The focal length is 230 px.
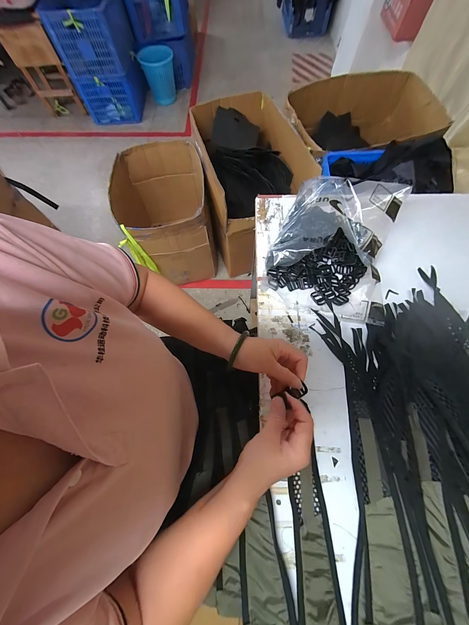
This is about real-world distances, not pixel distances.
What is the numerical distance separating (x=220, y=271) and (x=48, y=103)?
1.981 m

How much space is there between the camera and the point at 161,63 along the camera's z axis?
65.95 inches

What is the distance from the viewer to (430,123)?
1.026 meters

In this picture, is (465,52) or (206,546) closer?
(206,546)

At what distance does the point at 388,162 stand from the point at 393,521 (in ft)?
3.677

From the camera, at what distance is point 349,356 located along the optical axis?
1.531 feet

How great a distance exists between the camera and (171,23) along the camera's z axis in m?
1.584

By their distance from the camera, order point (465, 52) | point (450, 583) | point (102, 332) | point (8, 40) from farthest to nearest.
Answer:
point (8, 40) → point (465, 52) → point (450, 583) → point (102, 332)

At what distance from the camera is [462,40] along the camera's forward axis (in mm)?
890

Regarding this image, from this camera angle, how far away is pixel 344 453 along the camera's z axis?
419 millimetres

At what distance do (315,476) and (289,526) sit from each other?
0.088 metres

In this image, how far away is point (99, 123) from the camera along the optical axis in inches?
71.58

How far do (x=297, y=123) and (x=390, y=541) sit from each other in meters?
1.352

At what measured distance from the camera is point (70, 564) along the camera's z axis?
17.2 centimetres

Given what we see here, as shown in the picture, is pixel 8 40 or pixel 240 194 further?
pixel 8 40

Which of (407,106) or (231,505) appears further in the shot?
(407,106)

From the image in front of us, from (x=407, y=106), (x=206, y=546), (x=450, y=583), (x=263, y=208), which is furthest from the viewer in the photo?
(x=407, y=106)

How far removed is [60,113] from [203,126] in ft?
5.214

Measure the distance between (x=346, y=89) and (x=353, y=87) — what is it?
27mm

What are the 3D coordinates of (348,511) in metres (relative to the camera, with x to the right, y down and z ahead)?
(0.193, 0.335, 0.386)

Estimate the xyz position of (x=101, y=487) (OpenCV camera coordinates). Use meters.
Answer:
(-0.118, 0.156, 0.204)

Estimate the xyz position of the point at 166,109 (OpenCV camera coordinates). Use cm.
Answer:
(-54.0, -162.1, 183.0)

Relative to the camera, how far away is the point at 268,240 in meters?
0.589
